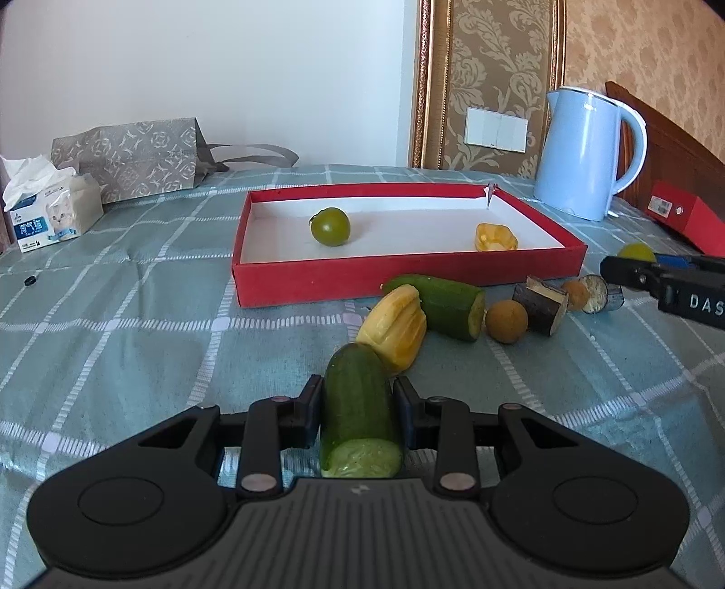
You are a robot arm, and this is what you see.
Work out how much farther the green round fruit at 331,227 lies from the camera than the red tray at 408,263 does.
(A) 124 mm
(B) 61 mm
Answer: (B) 61 mm
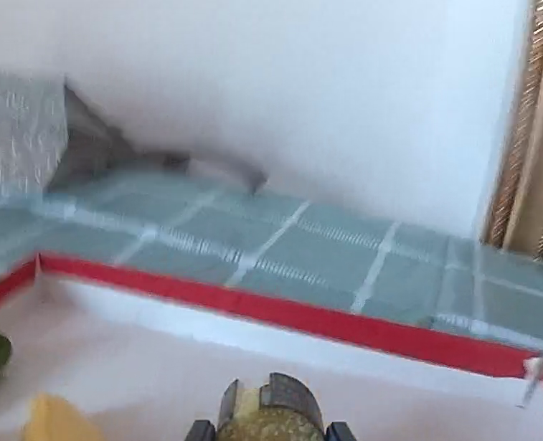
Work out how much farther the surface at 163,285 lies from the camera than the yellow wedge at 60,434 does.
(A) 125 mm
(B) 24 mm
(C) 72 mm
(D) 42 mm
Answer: (A) 125 mm
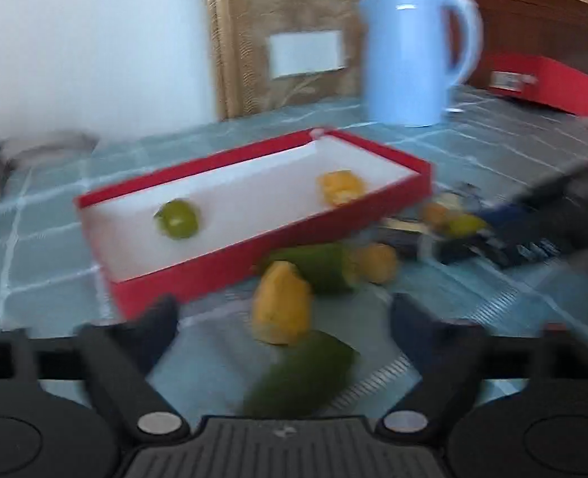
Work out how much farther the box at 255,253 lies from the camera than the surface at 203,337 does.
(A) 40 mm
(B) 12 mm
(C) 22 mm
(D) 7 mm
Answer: (A) 40 mm
